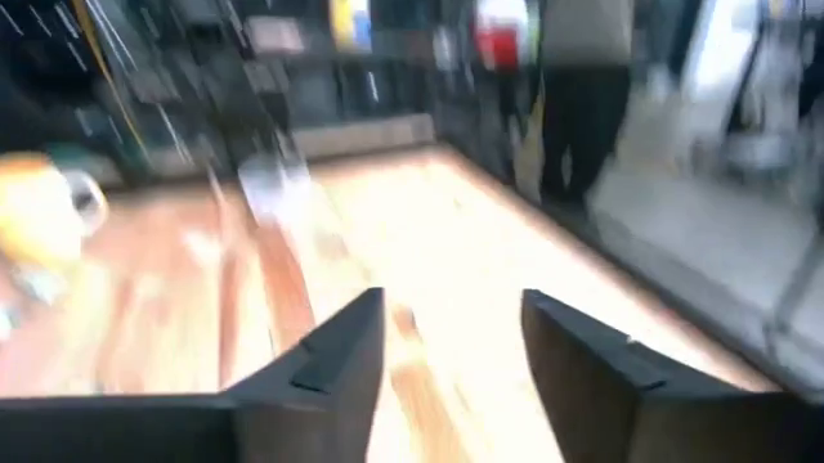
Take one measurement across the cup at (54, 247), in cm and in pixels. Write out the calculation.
True span ~ 15.6 cm
Opposite edges: (54, 165), (54, 300)
Apparent span = 300 - 165 = 135 px
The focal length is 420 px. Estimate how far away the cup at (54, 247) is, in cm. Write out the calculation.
Distance = focal length * true span / apparent span = 420 * 15.6 / 135 = 48.5 cm
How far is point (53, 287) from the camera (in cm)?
45.1
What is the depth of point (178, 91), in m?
0.498
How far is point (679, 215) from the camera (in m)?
2.277
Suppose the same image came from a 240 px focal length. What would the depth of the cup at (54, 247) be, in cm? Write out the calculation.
Distance = focal length * true span / apparent span = 240 * 15.6 / 135 = 27.7 cm
